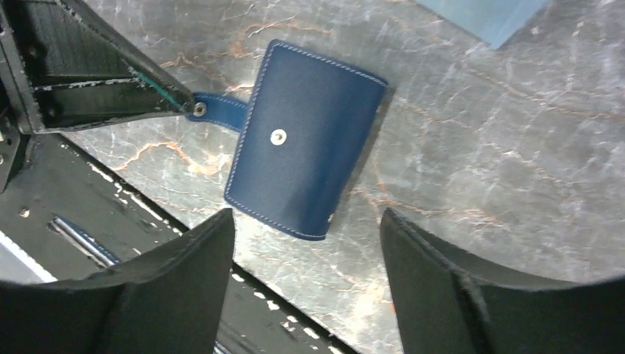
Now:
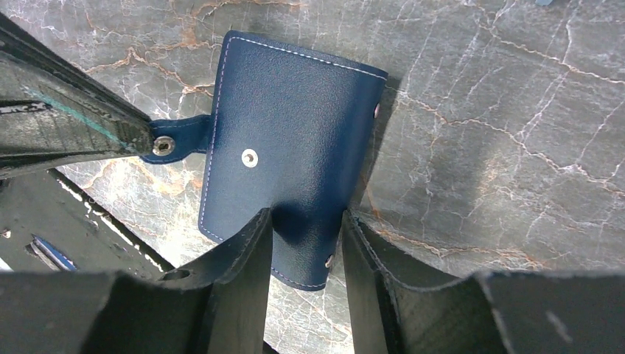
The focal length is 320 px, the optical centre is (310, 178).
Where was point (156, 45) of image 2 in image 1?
[206, 52]
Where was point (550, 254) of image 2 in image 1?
[499, 211]
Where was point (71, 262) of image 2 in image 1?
[92, 239]
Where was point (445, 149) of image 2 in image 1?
[432, 139]
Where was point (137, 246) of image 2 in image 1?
[166, 221]
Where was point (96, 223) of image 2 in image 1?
[125, 201]
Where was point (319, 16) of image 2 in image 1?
[345, 42]
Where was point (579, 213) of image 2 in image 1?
[516, 183]
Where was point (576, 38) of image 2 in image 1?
[513, 71]
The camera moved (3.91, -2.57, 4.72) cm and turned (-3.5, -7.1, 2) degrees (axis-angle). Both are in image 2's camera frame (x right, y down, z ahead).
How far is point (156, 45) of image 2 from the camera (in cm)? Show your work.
Match in image 1: (206, 52)
Lens distortion: small
With the camera's turn undone = (206, 52) rotated by (3.5, 7.1, -2) degrees = (242, 36)
Parallax in x = 242 - 156 = 86 px
Pixels from centre = 242 - 310 = -68 px
Depth = (focal length * move right - pixels from centre * move ahead) / parallax = (320 * 3.91 - (-68) * 4.72) / 86 = (1251.2 - (-320.96)) / 86 = 1572.16 / 86 = 18.3 cm
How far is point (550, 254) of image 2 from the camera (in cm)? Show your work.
Match in image 1: (499, 211)
Lens distortion: small
With the camera's turn undone = (499, 211) rotated by (3.5, 7.1, -2) degrees = (557, 185)
Parallax in y = 185 - 254 = -69 px
Pixels from centre = 185 - 178 = 7 px
Depth = (focal length * move down - pixels from centre * move ahead) / parallax = (320 * (-2.57) - 7 * 4.72) / (-69) = (-822.4 - 33.04) / (-69) = -855.44 / (-69) = 12.4 cm
